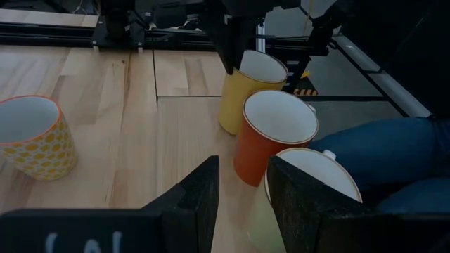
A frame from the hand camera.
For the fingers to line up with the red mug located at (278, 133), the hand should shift 5cm to the right.
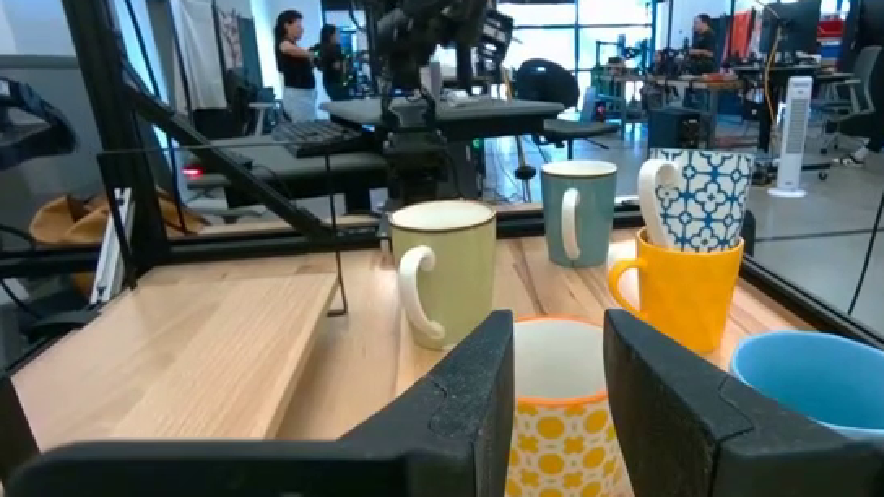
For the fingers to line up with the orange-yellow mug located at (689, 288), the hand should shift 14cm to the right.
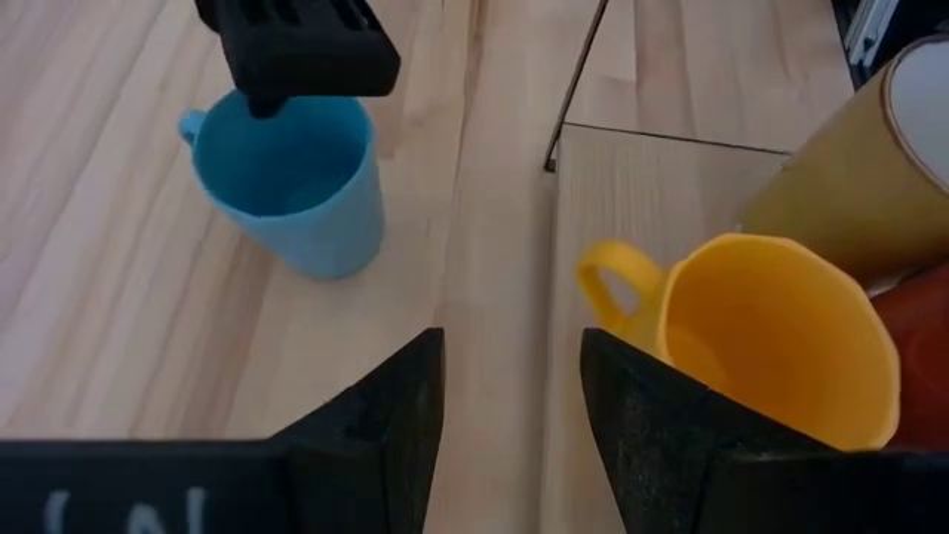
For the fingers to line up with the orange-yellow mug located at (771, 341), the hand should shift 12cm to the right.
